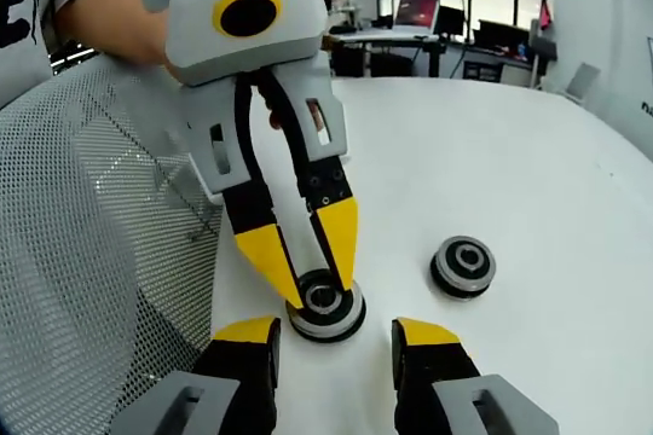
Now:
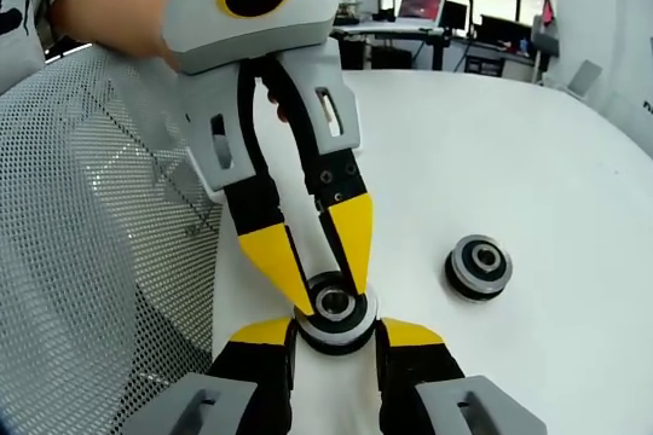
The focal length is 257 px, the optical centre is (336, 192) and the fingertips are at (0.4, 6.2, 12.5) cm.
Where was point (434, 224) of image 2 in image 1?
[421, 225]
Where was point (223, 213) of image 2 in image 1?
[222, 216]
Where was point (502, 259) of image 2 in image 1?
[486, 258]
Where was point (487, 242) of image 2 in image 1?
[471, 242]
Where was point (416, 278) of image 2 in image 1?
[402, 276]
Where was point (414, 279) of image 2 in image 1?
[399, 277]
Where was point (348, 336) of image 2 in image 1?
[335, 328]
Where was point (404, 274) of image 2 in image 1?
[390, 272]
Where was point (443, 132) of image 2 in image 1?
[434, 138]
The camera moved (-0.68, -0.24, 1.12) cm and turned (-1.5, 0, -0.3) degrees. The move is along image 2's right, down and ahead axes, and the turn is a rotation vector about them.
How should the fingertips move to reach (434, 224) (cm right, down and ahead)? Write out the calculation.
Match in image 1: (421, 225)
Lens distortion: too large to triangulate
Depth by eye ≈ 18.1 cm
Right of the camera ≈ 7.3 cm
Down from the camera ≈ 2.3 cm
Offset = (right, down, depth) - fingertips = (7.3, 2.3, 18.1) - (0.4, 6.2, 12.5) = (6.9, -3.9, 5.6) cm
Between the fingers? no
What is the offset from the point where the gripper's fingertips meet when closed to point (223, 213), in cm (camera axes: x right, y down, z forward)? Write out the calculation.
Match in image 1: (222, 216)
Lens distortion: small
Without the rotation = (222, 216) rotated by (1.5, 0, 0.3) degrees = (222, 209)
Disparity in y = 209 - 213 = -4 px, too small to triangulate
Depth by eye ≈ 19.5 cm
Right of the camera ≈ -9.3 cm
Down from the camera ≈ 1.7 cm
Offset = (right, down, depth) - fingertips = (-9.3, 1.7, 19.5) - (0.4, 6.2, 12.5) = (-9.7, -4.5, 7.0) cm
Between the fingers? no
